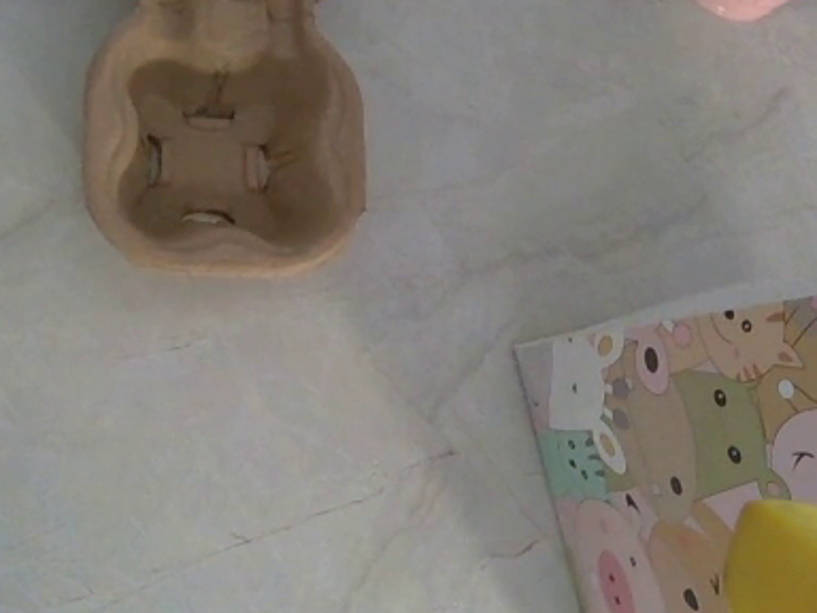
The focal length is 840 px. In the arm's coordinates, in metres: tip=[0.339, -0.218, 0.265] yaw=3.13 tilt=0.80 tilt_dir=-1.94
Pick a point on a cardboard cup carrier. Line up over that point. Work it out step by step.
Cardboard cup carrier: at (224, 15)
Going straight down, the gripper lands at: (88, 496)
Offset right in the picture ~ 0.033 m
Offset up in the picture ~ 0.174 m
Picture right, in the arm's axes = (cos(yaw), sin(yaw)) = (cos(3.13), sin(3.13)) = (-1.000, 0.012)
Picture up, in the arm's axes = (-sin(yaw), cos(yaw)) = (-0.012, -1.000)
Move = offset right * picture right + offset up * picture up = 0.033 * (-1.000, 0.012) + 0.174 * (-0.012, -1.000) = (-0.035, -0.174) m
Target = tip + move = (0.339, -0.218) + (-0.035, -0.174) = (0.304, -0.392) m
Distance to move = sqrt((-0.035)**2 + (-0.174)**2) = 0.177 m
Lined up already (within 0.02 m)? 0.177 >= 0.02, so no
